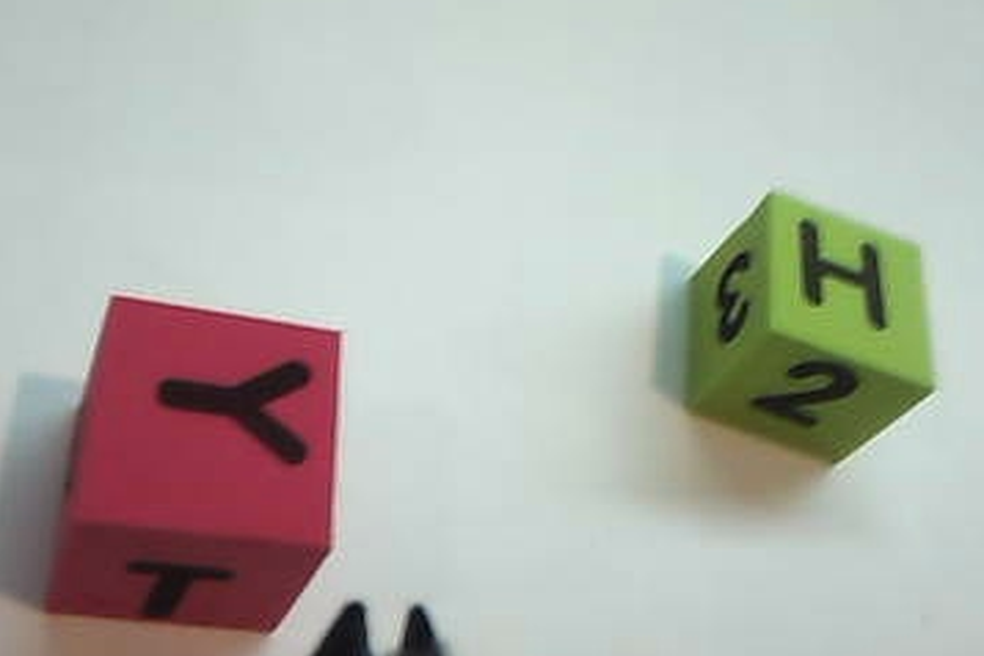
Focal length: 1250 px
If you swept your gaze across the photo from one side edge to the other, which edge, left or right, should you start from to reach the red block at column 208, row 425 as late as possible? Right
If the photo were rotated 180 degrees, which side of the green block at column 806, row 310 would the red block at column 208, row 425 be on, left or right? Right
